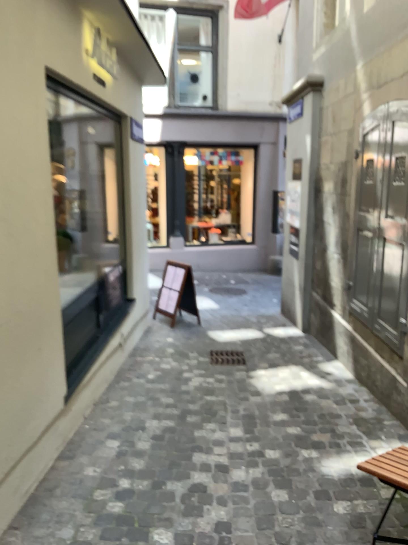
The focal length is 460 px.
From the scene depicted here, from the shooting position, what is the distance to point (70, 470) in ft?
8.33

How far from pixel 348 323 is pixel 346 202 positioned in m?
1.09

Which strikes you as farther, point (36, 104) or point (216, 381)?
point (216, 381)

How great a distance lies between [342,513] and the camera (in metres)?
2.20

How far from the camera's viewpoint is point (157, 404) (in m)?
3.48

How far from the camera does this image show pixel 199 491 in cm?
240

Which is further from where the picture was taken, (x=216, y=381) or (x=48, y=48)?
(x=216, y=381)

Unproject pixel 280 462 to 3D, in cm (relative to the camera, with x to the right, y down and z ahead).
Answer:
(44, 112, 269)

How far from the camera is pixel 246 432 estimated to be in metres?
3.07

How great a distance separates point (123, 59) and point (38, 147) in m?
2.25

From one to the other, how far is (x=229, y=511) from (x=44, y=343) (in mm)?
1272

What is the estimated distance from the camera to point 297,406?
3.44 meters

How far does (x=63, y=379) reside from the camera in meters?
2.76

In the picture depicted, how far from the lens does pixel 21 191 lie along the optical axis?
218 cm

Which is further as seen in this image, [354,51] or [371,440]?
[354,51]

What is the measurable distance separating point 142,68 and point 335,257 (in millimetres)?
2671

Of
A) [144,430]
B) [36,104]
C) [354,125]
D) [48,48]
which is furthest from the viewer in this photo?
[354,125]

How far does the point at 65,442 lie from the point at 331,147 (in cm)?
366

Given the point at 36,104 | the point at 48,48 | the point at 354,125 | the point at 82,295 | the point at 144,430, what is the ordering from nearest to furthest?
the point at 36,104, the point at 48,48, the point at 144,430, the point at 82,295, the point at 354,125

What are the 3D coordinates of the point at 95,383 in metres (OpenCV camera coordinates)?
(-0.85, 0.88, 3.58)

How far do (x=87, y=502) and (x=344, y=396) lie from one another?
2138 mm

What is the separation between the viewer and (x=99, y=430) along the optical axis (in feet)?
9.92

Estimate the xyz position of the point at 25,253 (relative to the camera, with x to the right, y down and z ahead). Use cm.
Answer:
(-87, -9, 223)
